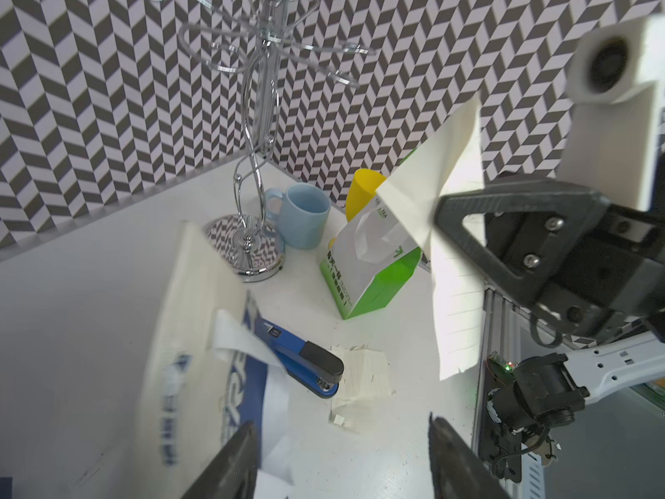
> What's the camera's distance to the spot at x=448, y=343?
roughly 168 millimeters
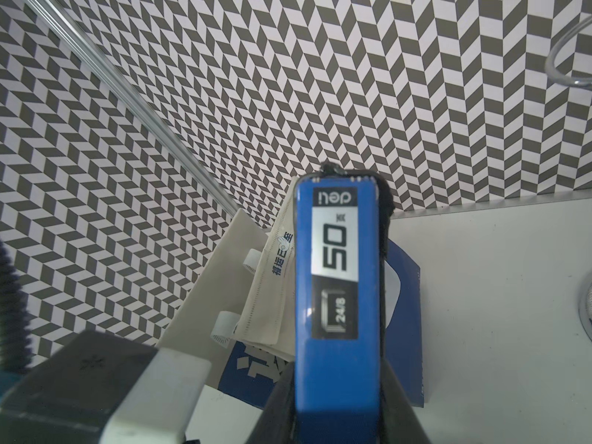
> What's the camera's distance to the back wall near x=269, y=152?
roughly 597 millimeters
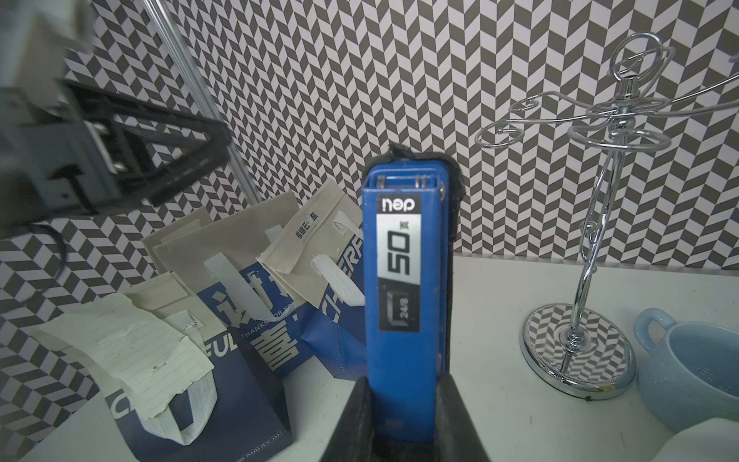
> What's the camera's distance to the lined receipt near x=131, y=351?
roughly 259 millimeters
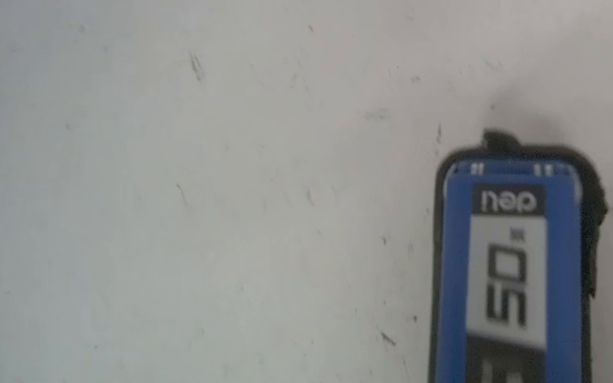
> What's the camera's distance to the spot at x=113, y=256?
roughly 194 millimeters
